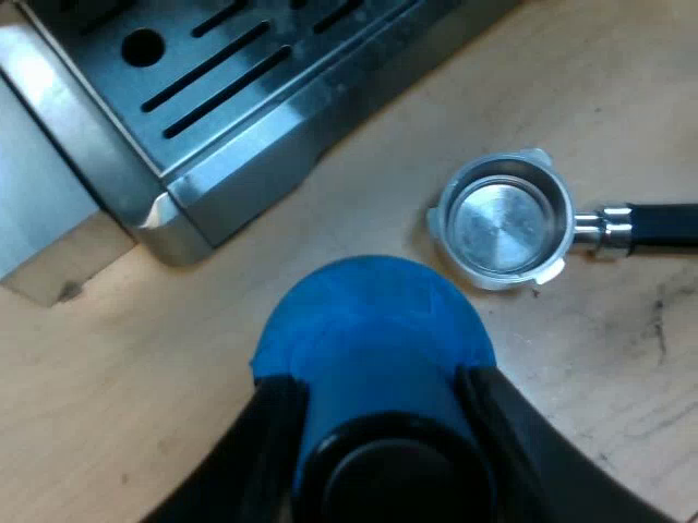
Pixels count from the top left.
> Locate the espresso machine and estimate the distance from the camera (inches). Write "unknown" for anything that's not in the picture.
218,99, 11.2 inches
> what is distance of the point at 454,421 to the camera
about 3.4 inches
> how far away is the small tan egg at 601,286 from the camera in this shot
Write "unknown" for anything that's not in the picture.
unknown
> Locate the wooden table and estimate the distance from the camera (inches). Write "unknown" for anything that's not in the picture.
108,392, 12.2 inches
